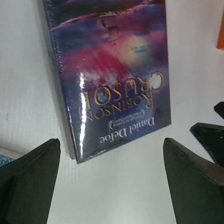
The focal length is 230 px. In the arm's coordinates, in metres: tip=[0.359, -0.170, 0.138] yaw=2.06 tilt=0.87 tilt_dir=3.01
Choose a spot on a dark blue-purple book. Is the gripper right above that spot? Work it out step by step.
Dark blue-purple book: pixel (106, 63)
Where the gripper would land: (51, 116)
Gap right in the image ≈ 0.057 m
Gap up in the image ≈ 0.056 m
Image right, in the arm's axes = (cos(yaw), sin(yaw)) = (cos(2.06), sin(2.06)) = (-0.470, 0.883)
Image up, in the arm's axes = (-sin(yaw), cos(yaw)) = (-0.883, -0.470)
Move = gap right * image right + gap up * image up = 0.057 * (-0.470, 0.883) + 0.056 * (-0.883, -0.470) = (-0.076, 0.024) m
New position = tip + move = (0.359, -0.170) + (-0.076, 0.024) = (0.283, -0.146) m
Length of the move = sqrt((-0.076)^2 + 0.024^2) = 0.080 m
Lined up (within 0.02 m)? 0.080 >= 0.02, so no
